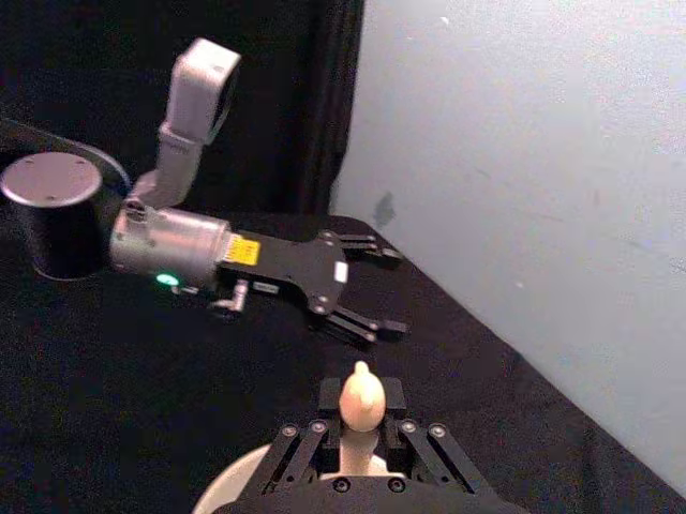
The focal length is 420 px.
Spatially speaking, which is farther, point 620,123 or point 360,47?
point 360,47

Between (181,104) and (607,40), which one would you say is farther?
(607,40)

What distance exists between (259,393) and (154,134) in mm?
611

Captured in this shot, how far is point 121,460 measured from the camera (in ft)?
0.978

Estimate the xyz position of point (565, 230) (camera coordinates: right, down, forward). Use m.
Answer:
(0.248, -0.029, 0.463)

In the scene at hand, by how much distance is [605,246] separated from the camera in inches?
16.67

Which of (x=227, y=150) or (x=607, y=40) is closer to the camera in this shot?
(x=607, y=40)

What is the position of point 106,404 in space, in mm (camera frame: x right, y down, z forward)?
(-190, 119, 339)

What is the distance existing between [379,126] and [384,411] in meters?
0.727

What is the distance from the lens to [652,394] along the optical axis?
0.388 meters

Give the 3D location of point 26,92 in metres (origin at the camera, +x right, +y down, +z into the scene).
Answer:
(-0.519, -0.272, 0.691)

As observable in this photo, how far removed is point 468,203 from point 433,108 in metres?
0.174

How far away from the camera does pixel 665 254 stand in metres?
0.375

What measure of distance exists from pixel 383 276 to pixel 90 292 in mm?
386

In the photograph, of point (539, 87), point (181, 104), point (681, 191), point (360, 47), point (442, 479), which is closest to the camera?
point (442, 479)

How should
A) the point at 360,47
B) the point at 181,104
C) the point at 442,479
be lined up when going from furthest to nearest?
1. the point at 360,47
2. the point at 181,104
3. the point at 442,479

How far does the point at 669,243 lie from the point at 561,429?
19.9 cm

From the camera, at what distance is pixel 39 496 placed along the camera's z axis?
26.5cm

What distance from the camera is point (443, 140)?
64.1 cm

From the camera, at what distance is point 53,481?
27.5cm

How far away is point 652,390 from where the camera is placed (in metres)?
0.388

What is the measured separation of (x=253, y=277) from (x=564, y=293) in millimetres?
348

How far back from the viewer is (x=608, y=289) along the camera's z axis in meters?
0.422
